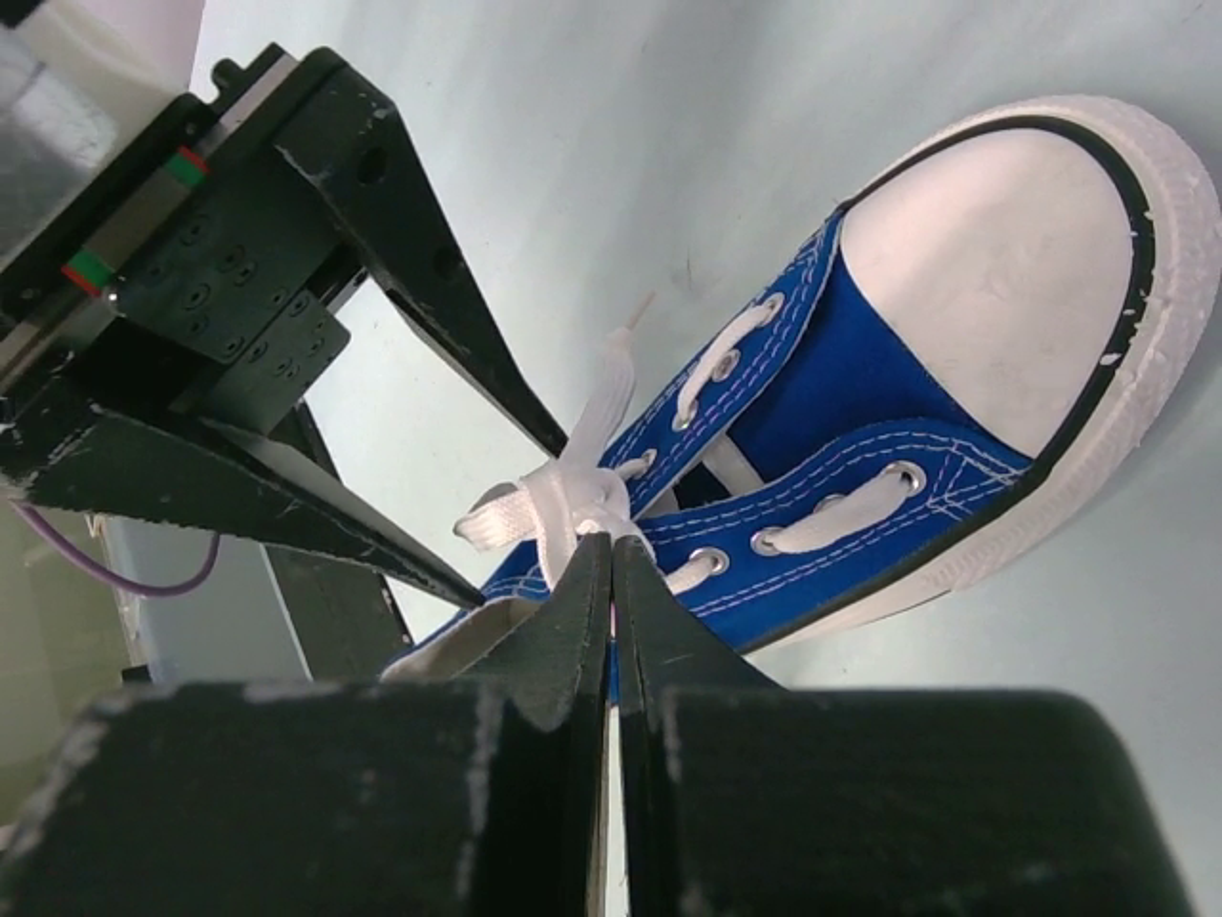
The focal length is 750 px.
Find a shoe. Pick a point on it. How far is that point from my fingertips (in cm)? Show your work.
Where the fingertips would meet: at (613, 547), depth ~ 14.9 cm
Shoe: at (961, 354), depth ~ 15.0 cm
Ahead = object depth - fingertip depth = 15.0 - 14.9 = 0.1 cm
Right of the fingertips ~ 7.0 cm
Down from the fingertips ~ -3.9 cm
Total distance = sqrt(ahead**2 + right**2 + down**2) = sqrt(0.1**2 + 7.0**2 + (-3.9)**2) = 8.0 cm
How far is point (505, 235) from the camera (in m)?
0.318
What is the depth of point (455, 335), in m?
0.176
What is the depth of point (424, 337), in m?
0.183
